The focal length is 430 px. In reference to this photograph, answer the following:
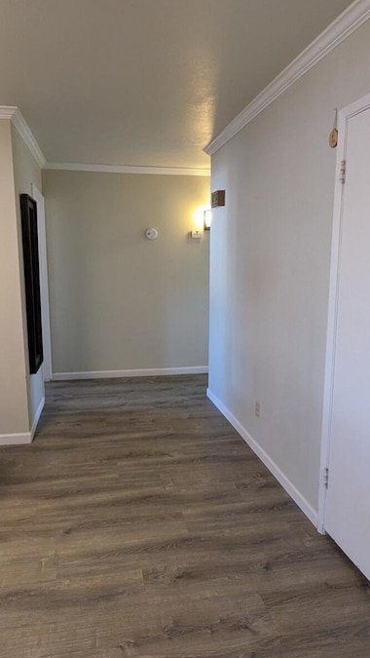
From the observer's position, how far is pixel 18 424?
3.36 meters

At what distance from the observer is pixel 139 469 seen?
9.81ft

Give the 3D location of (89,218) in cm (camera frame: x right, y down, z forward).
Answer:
(-110, -126, 486)

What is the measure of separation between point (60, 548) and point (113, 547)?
27 cm

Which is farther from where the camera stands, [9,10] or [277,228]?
[277,228]

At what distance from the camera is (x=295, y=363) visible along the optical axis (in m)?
2.54

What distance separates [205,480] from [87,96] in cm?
264

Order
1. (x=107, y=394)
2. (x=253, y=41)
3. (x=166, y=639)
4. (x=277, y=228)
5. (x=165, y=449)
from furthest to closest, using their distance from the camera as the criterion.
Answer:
(x=107, y=394) → (x=165, y=449) → (x=277, y=228) → (x=253, y=41) → (x=166, y=639)

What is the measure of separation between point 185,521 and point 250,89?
262 centimetres

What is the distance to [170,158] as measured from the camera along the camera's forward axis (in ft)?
14.9

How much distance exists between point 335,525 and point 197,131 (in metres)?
3.06

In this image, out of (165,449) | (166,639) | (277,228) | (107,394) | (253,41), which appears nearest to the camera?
(166,639)

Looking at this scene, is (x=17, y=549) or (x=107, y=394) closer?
(x=17, y=549)

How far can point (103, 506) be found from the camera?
2546mm

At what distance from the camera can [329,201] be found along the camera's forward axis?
2.11 m

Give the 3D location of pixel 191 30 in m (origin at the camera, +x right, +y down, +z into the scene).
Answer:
(0.03, -1.37, 1.95)

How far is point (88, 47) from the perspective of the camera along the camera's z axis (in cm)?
211

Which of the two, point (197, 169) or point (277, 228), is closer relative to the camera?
point (277, 228)

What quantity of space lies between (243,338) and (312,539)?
5.09 ft

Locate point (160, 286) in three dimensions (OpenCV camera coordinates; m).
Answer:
(-0.30, -0.52, 5.15)

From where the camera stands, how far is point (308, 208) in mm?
2323

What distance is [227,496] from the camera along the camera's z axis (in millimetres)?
2658

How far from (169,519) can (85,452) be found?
1.07 m
